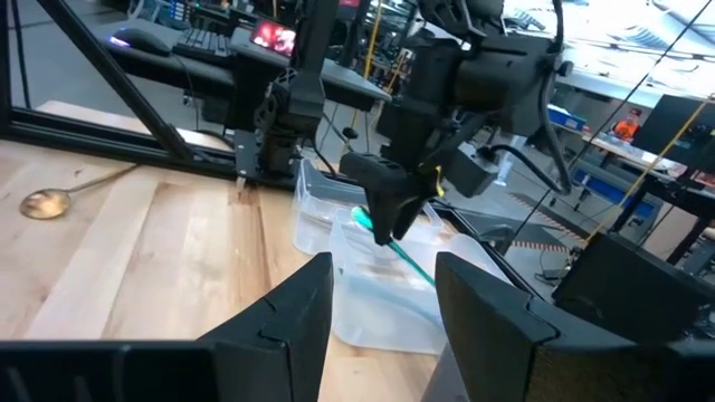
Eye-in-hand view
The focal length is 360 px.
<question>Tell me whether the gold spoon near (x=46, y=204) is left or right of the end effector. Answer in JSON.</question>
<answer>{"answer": "left"}</answer>
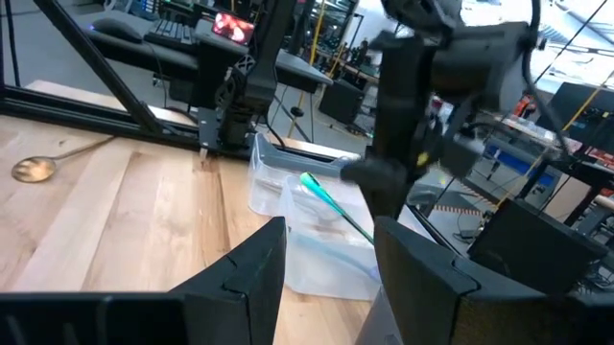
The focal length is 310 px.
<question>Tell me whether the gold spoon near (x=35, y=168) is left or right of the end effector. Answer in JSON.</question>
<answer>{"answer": "left"}</answer>
